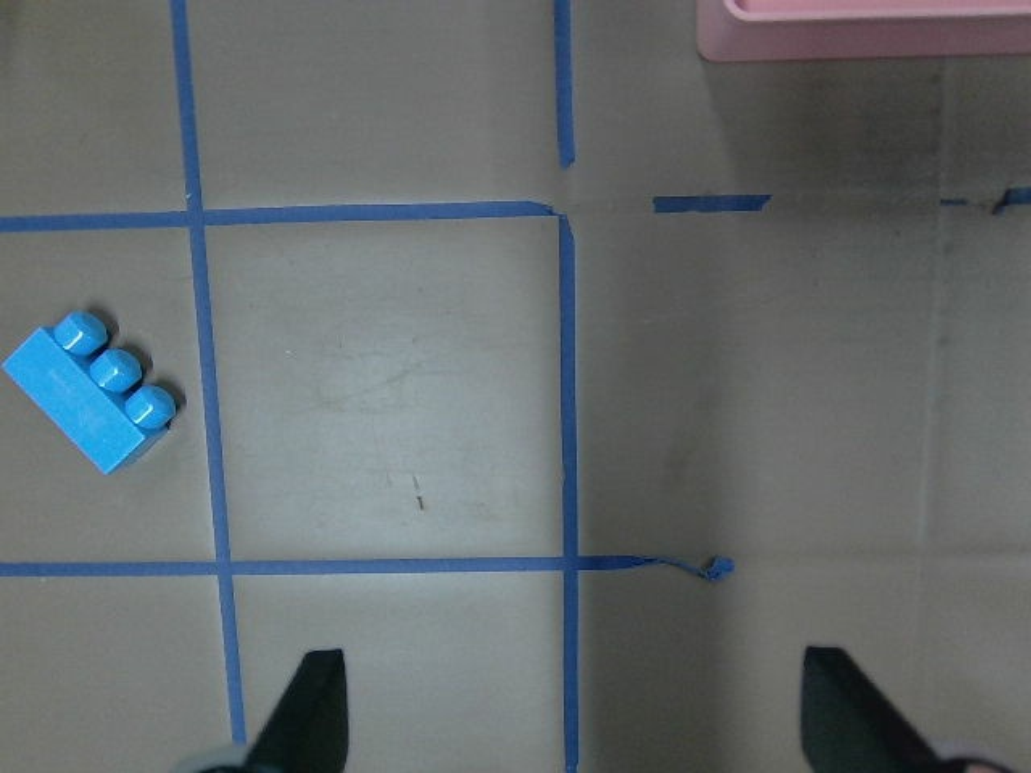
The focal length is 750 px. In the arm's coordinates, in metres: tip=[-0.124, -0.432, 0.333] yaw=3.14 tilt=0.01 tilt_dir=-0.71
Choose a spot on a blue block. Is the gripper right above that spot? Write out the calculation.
Blue block: at (113, 425)
Spot straight below the gripper: (548, 422)
Offset right in the picture ≈ -0.277 m
Offset up in the picture ≈ 0.008 m
Picture right, in the arm's axes = (cos(yaw), sin(yaw)) = (cos(3.14), sin(3.14)) = (-1.000, 0.002)
Picture up, in the arm's axes = (-sin(yaw), cos(yaw)) = (-0.002, -1.000)
Move = offset right × picture right + offset up × picture up = -0.277 × (-1.000, 0.002) + 0.008 × (-0.002, -1.000) = (0.277, -0.009) m
New position = tip + move = (-0.124, -0.432) + (0.277, -0.009) = (0.153, -0.441) m
Length of the move = √(0.277² + (-0.009)²) = 0.277 m
Lined up (within 0.02 m)? 0.277 ≥ 0.02, so no
